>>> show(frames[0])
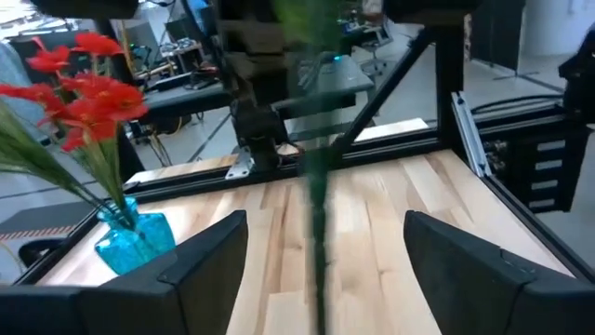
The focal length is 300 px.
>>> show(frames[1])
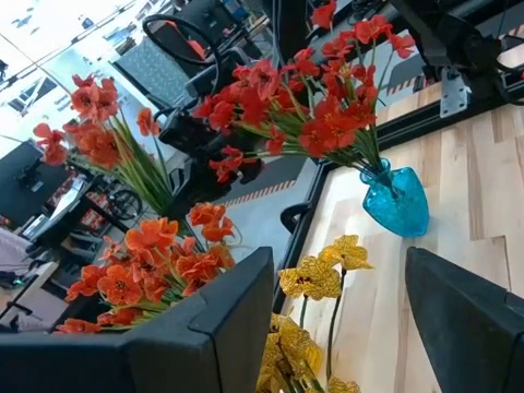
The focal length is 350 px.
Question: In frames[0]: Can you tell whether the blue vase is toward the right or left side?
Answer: left

